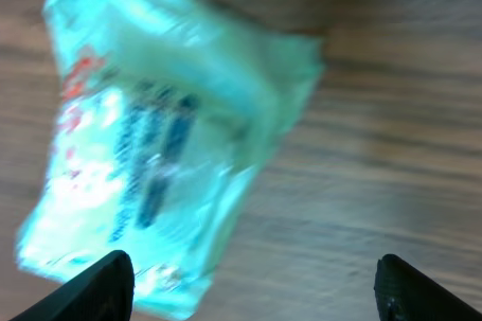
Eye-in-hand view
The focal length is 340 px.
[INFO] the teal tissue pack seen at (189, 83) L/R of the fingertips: Left.
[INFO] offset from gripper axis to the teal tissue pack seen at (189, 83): Left 21 millimeters, up 47 millimeters.
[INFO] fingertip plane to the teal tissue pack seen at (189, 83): 24 millimeters.
